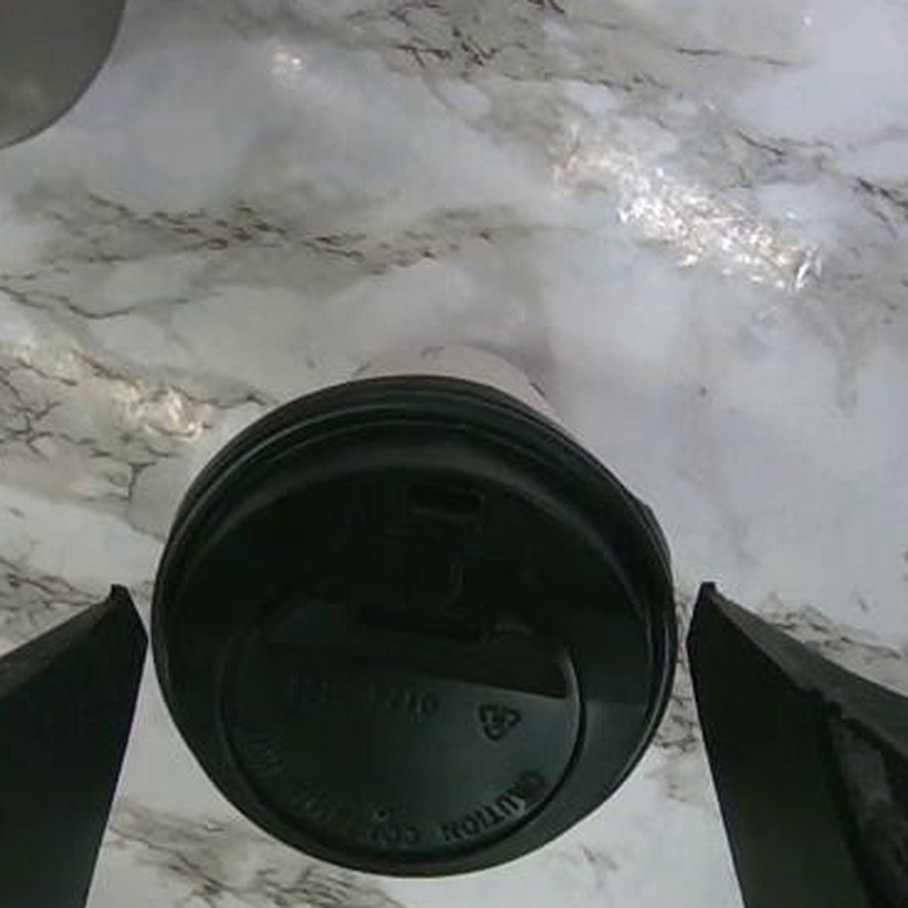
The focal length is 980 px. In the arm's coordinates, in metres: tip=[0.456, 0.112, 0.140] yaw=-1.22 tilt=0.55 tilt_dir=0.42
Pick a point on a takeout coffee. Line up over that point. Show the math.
Takeout coffee: pixel (416, 646)
Going straight down, the gripper lands at: (414, 608)
Gap right in the picture ~ 0.001 m
Gap up in the picture ~ -0.007 m
Picture right, in the arm's axes = (cos(yaw), sin(yaw)) = (cos(-1.22), sin(-1.22)) = (0.344, -0.939)
Picture up, in the arm's axes = (-sin(yaw), cos(yaw)) = (0.939, 0.344)
Move = gap right * picture right + gap up * picture up = 0.001 * (0.344, -0.939) + (-0.007) * (0.939, 0.344) = (-0.006, -0.003) m
Target = tip + move = (0.456, 0.112) + (-0.006, -0.003) = (0.450, 0.109) m
Distance to move = sqrt((-0.006)**2 + (-0.003)**2) = 0.007 m
Lined up to begin with (within 0.02 m)? 0.007 < 0.02, so yes
